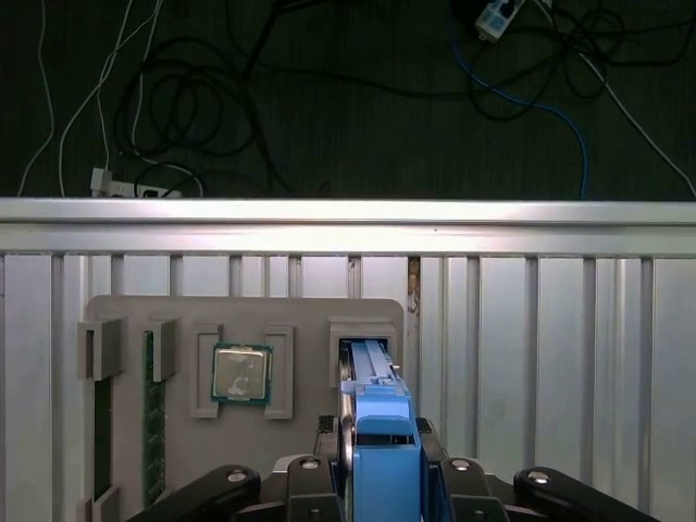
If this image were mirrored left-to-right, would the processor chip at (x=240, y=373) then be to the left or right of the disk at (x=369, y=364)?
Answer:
Right
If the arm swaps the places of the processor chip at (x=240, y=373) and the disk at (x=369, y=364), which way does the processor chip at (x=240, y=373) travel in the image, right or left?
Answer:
Right
